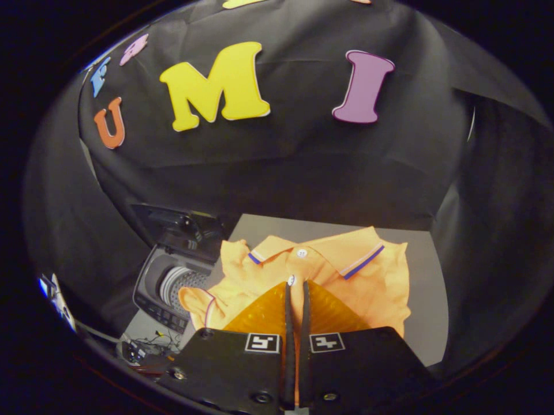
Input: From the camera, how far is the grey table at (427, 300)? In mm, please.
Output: The depth is 194 mm.
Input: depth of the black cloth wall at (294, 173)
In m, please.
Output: About 0.635 m.
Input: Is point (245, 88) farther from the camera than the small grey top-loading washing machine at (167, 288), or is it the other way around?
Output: The small grey top-loading washing machine at (167, 288) is deeper.
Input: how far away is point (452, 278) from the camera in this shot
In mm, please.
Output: 397 mm, roughly.
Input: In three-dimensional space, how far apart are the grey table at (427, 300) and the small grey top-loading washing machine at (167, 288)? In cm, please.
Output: Roughly 76.2 cm.
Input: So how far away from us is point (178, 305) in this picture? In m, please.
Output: Estimated at 0.490 m.
